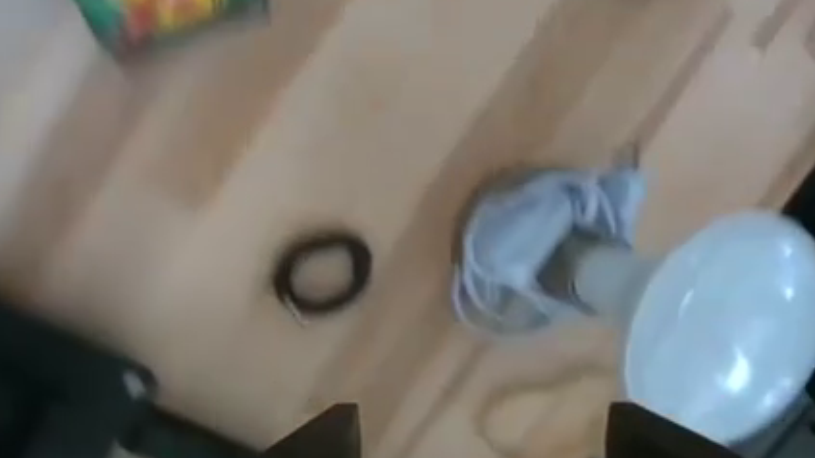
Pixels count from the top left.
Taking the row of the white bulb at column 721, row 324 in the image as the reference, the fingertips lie below it.
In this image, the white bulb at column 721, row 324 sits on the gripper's right.
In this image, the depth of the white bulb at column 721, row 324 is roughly 0.23 metres.
